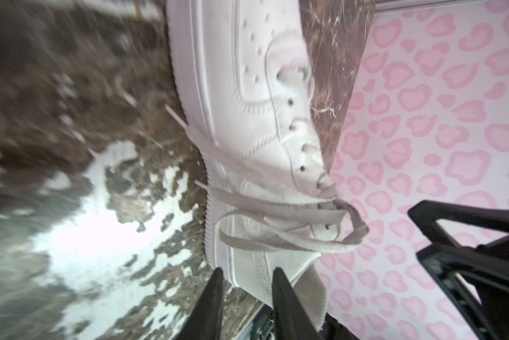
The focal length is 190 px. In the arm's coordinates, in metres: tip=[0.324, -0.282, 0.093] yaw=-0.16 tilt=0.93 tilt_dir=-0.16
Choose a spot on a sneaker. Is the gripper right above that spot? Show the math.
Sneaker: pixel (276, 213)
Where the gripper would land: (151, 211)
Offset right in the image ≈ 0.042 m
Offset up in the image ≈ 0.008 m
Image right, in the arm's axes = (cos(yaw), sin(yaw)) = (cos(-0.16), sin(-0.16)) = (0.987, -0.159)
Image up, in the arm's axes = (-sin(yaw), cos(yaw)) = (0.159, 0.987)
Move = offset right × image right + offset up × image up = 0.042 × (0.987, -0.159) + 0.008 × (0.159, 0.987) = (0.043, 0.001) m
New position = tip + move = (0.324, -0.282) + (0.043, 0.001) = (0.367, -0.281) m
Distance to move = √(0.043² + 0.001²) = 0.043 m
Lined up (within 0.02 m)? 0.043 ≥ 0.02, so no
